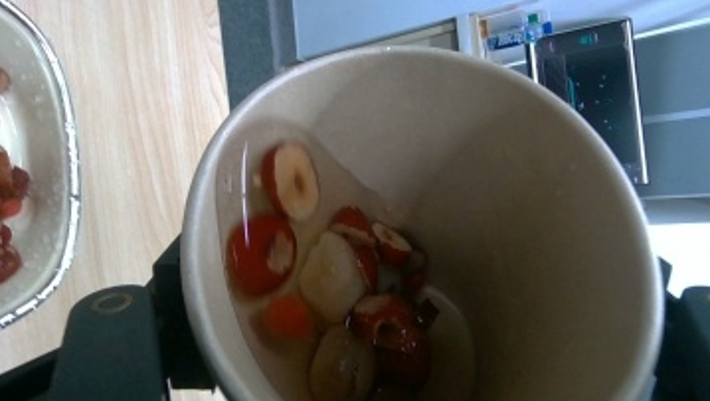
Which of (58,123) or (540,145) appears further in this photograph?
(58,123)

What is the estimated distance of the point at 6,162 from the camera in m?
0.17

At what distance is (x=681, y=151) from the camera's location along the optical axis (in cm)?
166.9

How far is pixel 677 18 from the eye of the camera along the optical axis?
1.54m

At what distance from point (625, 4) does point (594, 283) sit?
5.447 ft

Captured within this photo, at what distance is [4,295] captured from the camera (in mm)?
174

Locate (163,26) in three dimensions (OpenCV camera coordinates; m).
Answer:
(-0.185, -0.168, 0.407)

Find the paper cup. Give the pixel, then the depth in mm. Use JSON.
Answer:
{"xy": [489, 188], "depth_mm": 106}

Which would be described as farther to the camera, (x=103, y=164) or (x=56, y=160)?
(x=103, y=164)

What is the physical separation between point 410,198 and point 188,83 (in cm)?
37.2

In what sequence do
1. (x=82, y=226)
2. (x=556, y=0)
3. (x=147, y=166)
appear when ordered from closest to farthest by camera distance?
(x=82, y=226)
(x=147, y=166)
(x=556, y=0)

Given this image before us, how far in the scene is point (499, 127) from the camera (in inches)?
3.72

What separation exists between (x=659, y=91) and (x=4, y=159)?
80.94 inches

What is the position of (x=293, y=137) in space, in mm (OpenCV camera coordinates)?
(-13, -14, 93)

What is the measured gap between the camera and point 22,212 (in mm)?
194

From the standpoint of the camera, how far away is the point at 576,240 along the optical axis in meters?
0.08

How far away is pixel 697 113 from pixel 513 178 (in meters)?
2.03

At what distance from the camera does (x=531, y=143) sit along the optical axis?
3.57 inches
